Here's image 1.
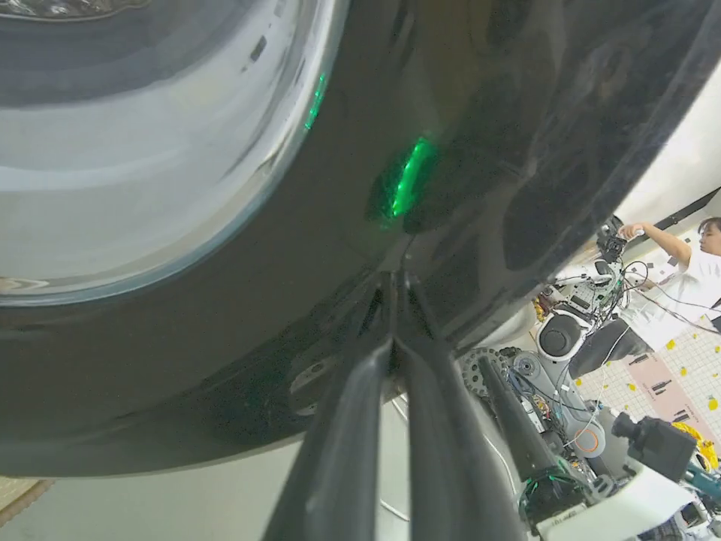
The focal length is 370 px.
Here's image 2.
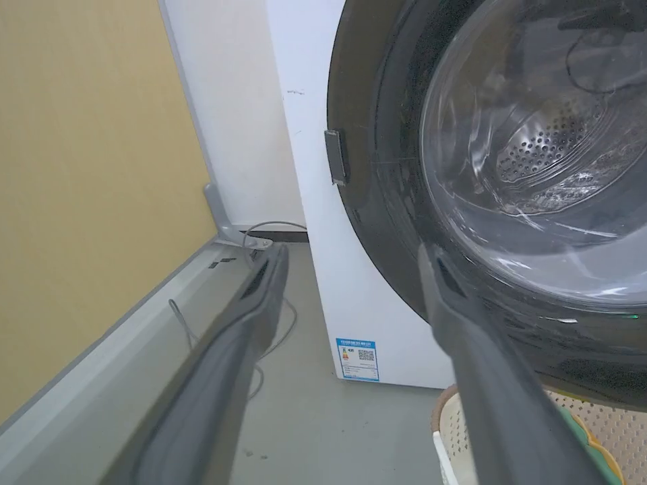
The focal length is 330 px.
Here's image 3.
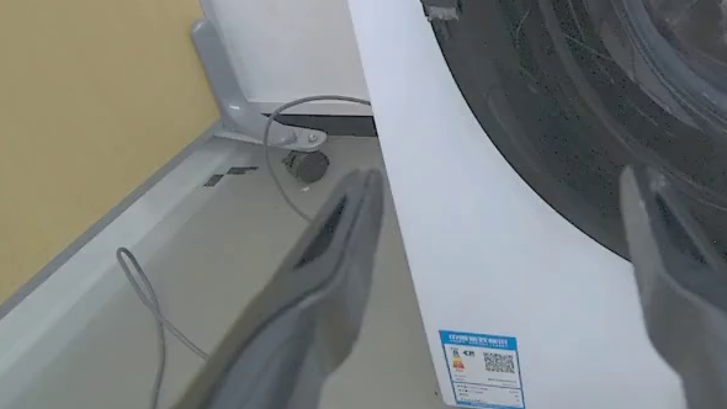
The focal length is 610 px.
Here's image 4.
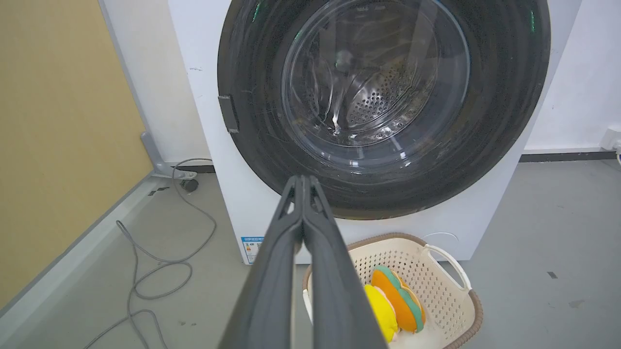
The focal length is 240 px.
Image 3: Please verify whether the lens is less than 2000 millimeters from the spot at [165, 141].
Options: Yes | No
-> Yes
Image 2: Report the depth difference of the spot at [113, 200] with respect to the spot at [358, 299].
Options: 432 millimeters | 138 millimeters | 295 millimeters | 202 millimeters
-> 295 millimeters
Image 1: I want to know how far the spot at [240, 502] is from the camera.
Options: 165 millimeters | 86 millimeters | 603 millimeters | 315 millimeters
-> 603 millimeters
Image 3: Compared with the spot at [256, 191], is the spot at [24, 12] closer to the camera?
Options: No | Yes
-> Yes
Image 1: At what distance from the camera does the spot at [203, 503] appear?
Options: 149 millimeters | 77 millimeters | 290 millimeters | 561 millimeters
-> 561 millimeters
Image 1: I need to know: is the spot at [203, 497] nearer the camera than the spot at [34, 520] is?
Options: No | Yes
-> No
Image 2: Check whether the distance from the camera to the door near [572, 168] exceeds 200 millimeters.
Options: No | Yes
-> Yes
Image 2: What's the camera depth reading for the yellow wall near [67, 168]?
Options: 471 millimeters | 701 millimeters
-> 701 millimeters
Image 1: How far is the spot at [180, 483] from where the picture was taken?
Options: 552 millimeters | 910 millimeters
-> 552 millimeters
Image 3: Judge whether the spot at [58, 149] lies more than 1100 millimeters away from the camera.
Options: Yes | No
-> No
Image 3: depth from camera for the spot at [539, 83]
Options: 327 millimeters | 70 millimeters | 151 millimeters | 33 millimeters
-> 327 millimeters
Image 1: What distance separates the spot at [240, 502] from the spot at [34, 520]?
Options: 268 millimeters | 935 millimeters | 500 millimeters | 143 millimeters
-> 268 millimeters
